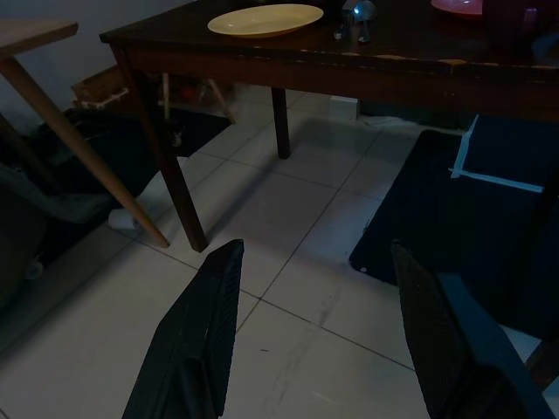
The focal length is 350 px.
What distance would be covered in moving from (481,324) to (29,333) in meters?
1.221

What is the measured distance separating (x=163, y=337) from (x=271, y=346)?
86.2 centimetres

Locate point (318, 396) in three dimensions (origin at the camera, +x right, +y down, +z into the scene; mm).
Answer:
(81, 421, 772)

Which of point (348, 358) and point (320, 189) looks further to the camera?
point (320, 189)

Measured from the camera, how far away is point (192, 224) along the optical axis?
1069 millimetres

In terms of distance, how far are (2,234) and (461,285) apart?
1159 millimetres

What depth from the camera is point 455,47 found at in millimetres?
459

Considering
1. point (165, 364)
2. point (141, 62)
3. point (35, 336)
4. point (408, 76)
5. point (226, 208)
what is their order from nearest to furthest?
point (165, 364) → point (408, 76) → point (141, 62) → point (35, 336) → point (226, 208)

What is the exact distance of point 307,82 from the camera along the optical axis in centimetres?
55.6

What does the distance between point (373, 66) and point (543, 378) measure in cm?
67.7

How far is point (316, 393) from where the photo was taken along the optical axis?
2.554 ft

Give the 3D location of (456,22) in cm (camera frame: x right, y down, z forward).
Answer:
(26.7, -27.7, 54.3)

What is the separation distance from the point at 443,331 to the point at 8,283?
1.215m

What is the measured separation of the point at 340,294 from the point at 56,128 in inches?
33.29

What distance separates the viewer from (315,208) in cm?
123.6

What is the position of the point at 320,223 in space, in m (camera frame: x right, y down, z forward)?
(0.132, 0.064, 1.177)

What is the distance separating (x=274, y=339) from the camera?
0.887 metres

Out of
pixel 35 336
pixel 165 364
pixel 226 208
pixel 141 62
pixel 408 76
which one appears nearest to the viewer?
pixel 165 364

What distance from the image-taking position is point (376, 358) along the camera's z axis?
32.32 inches

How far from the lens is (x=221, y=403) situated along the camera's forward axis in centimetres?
8.0

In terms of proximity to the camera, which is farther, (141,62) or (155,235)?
(155,235)

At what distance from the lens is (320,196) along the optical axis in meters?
1.277

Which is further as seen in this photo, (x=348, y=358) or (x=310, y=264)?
(x=310, y=264)
